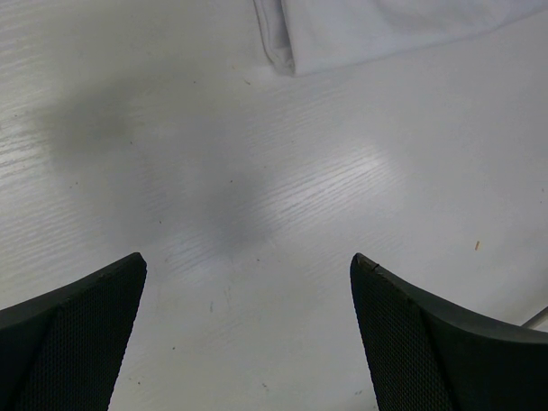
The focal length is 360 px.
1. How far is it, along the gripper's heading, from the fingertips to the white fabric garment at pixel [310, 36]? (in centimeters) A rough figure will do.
16 cm
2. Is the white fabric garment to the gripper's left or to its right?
right
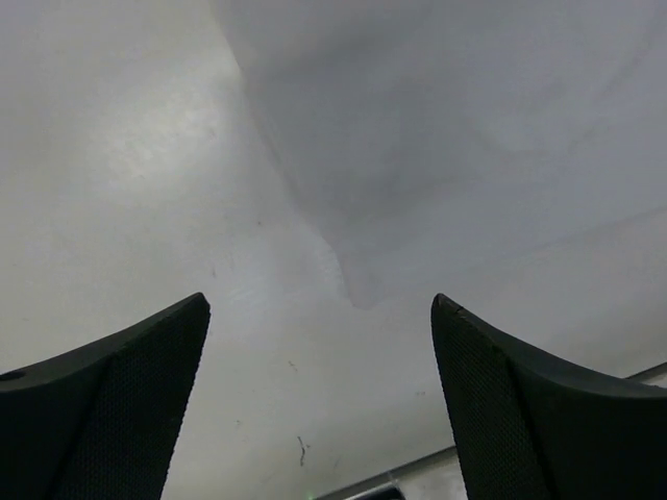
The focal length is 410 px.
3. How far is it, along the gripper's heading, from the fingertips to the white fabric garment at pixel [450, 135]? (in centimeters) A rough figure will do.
14 cm
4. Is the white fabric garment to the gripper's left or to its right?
right
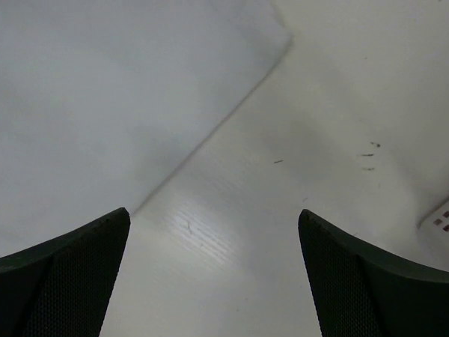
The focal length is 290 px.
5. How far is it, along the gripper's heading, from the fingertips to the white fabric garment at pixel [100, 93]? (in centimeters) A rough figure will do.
10 cm
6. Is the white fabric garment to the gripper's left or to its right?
left
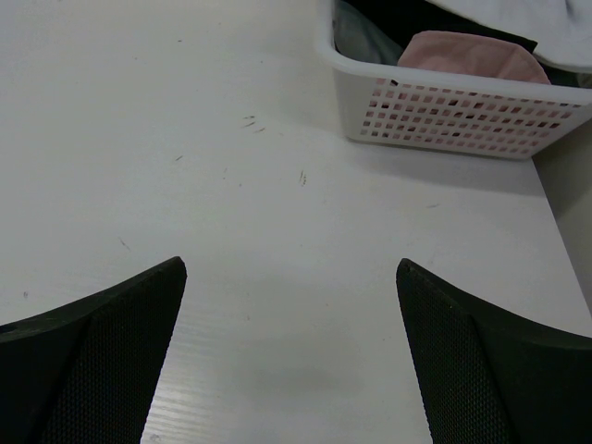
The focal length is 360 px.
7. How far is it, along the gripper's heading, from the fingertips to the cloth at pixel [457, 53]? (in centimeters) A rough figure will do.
19 cm
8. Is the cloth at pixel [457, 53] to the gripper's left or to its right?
right
